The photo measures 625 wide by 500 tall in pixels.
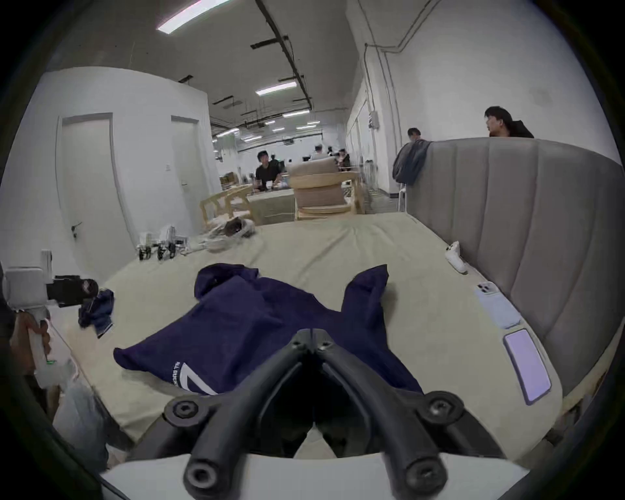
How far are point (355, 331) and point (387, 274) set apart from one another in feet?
0.56

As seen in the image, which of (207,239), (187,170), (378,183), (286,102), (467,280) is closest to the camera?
(467,280)

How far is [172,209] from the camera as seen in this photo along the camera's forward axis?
230.2cm

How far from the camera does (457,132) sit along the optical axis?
1572 millimetres

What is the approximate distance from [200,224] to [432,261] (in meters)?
3.57

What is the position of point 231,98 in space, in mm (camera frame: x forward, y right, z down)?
(6351, -3919, -7339)

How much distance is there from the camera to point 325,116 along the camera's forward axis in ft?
21.21

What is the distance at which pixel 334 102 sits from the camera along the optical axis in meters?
6.18

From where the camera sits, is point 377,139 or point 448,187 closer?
point 448,187

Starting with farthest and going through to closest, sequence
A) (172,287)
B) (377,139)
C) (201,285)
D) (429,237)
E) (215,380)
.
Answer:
(377,139) → (429,237) → (172,287) → (201,285) → (215,380)

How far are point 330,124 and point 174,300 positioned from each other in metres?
8.27

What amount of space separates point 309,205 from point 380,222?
75.0 centimetres

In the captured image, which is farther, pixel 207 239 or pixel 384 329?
pixel 207 239

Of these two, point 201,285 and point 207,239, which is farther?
point 207,239

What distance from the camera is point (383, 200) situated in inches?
134.62

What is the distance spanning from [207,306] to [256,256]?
33.4 cm

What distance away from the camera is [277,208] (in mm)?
2142

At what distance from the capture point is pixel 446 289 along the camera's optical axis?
379mm

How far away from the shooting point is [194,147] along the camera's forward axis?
2740mm

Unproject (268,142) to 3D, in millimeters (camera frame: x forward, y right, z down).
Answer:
(7039, -1923, -4698)

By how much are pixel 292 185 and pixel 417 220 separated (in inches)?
37.66

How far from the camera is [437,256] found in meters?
0.52

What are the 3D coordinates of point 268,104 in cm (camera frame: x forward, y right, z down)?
(660.5, -203.0, -673.7)
